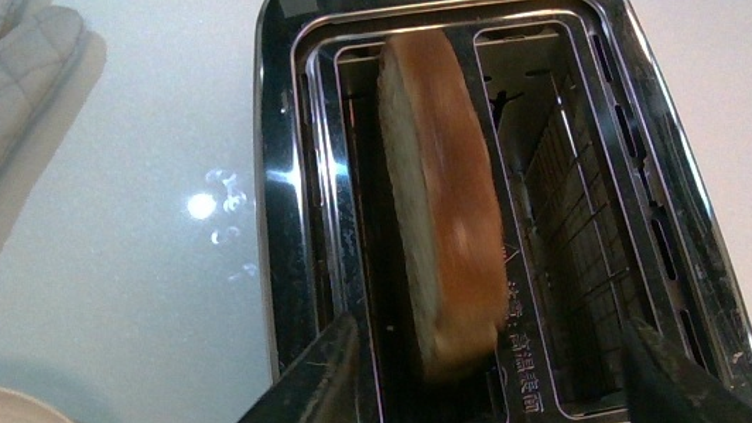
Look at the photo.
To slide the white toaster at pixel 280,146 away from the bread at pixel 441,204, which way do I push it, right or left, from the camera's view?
Left.

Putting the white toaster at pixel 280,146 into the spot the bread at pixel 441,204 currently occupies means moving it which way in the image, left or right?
Right.

